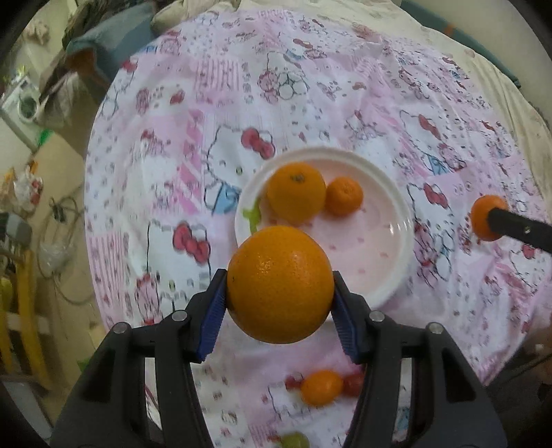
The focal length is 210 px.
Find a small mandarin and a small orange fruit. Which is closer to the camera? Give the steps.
Small mandarin: pixel (344, 195), depth ≈ 22.1 cm
Small orange fruit: pixel (321, 388), depth ≈ 14.5 cm
Comparison: 14.5 < 22.1
Closer to the camera: small orange fruit
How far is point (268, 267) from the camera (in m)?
0.090
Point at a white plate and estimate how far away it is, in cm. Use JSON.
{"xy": [397, 214], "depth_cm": 22.7}
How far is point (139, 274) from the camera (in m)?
0.188
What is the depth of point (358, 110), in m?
0.288
